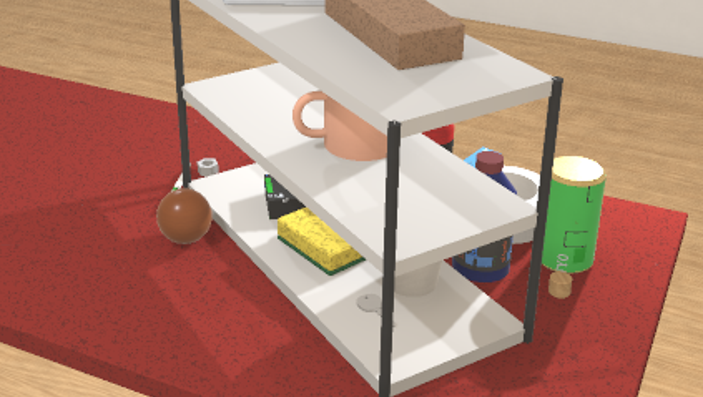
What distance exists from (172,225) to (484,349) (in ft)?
1.279

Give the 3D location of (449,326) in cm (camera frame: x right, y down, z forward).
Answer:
(10.1, 13.2, 104.7)

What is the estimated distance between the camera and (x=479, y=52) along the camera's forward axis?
960 mm

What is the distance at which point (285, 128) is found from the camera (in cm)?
112.4

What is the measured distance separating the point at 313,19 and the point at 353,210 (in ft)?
0.704

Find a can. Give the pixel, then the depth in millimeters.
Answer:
(574,215), 1118 millimeters

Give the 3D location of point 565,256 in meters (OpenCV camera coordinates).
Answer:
(0.242, 0.065, 1.146)

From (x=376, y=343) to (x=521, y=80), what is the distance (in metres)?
0.307

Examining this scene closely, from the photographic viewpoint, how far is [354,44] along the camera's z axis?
975 millimetres

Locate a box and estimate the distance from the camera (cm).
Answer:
[394,22], 92.8 cm

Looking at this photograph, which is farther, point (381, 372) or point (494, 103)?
point (381, 372)

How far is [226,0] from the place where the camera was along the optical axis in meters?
1.069

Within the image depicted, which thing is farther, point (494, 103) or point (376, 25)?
point (376, 25)

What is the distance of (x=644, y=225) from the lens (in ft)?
4.122

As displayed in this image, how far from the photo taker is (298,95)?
1203 millimetres

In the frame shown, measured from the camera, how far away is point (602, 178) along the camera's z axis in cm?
111.0

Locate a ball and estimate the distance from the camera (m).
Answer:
(183,216), 1.157 m

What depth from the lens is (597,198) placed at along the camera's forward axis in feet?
3.659

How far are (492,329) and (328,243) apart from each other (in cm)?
20.7
